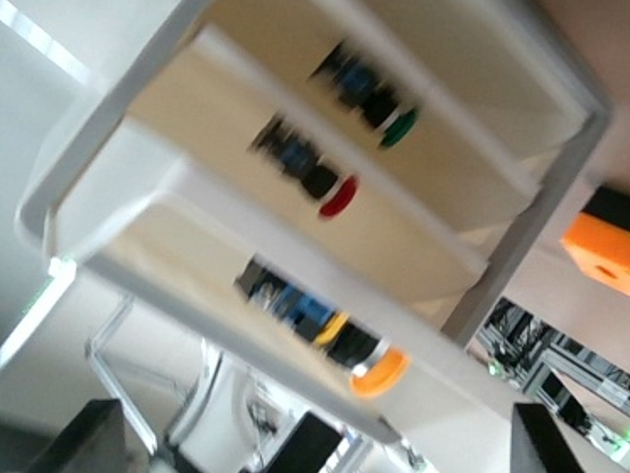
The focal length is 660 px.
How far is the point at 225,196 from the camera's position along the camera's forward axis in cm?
25.6

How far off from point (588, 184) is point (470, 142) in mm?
238

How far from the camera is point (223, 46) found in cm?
35.2

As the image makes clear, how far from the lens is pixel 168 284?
1.213ft

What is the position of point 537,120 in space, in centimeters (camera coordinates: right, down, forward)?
(16.7, -8.7, 47.7)

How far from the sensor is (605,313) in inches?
40.00

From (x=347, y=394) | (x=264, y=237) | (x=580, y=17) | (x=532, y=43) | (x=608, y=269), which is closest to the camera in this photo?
(x=264, y=237)

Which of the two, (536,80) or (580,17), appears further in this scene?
(536,80)

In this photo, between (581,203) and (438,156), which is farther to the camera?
(581,203)

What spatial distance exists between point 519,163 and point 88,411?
1.307ft

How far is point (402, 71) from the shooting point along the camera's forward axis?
397mm

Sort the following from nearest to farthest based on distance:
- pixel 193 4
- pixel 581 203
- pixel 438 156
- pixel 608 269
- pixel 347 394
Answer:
pixel 193 4
pixel 347 394
pixel 438 156
pixel 608 269
pixel 581 203

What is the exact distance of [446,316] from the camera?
46.8cm

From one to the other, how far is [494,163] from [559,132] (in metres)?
0.070

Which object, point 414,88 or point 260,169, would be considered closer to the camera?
point 414,88

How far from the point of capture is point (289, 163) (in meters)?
0.454

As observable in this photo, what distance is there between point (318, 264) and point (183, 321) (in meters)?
0.112

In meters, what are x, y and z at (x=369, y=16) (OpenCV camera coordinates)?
(0.032, -0.130, 0.378)

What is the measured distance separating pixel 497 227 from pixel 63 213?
0.960ft

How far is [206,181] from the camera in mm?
249

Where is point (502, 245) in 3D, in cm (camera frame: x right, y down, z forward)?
(13.3, 0.6, 45.8)

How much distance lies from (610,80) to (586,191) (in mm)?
220

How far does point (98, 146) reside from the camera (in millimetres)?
335
